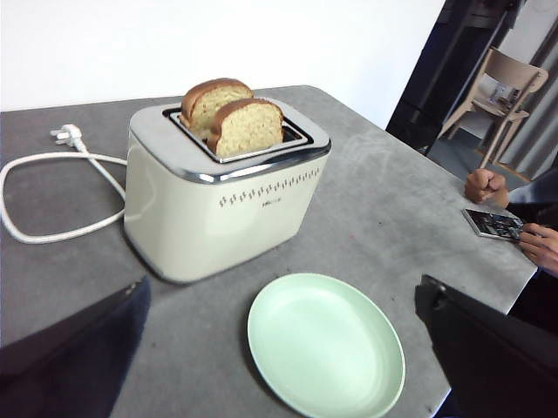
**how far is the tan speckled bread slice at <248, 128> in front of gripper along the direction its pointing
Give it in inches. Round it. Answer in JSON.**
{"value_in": 14}

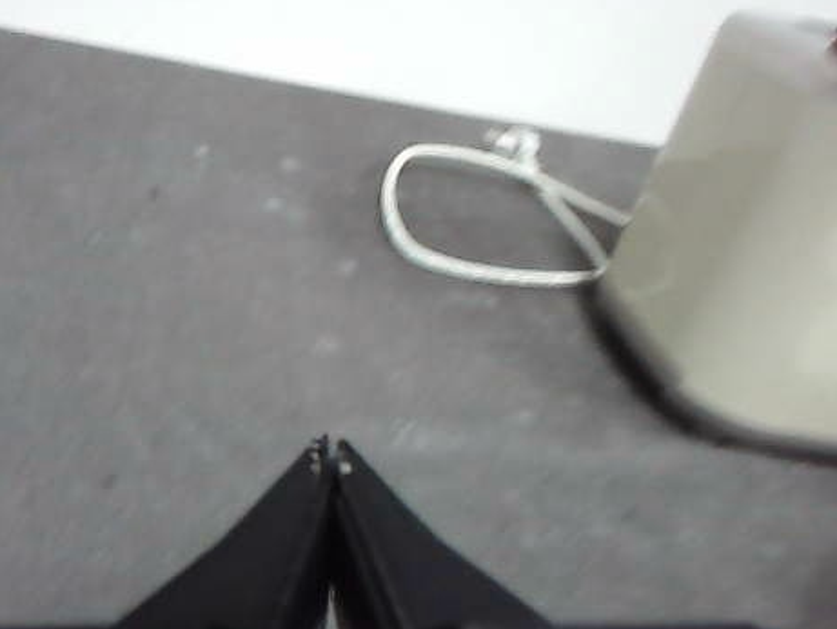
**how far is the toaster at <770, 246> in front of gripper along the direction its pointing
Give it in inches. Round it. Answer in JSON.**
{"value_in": 9}

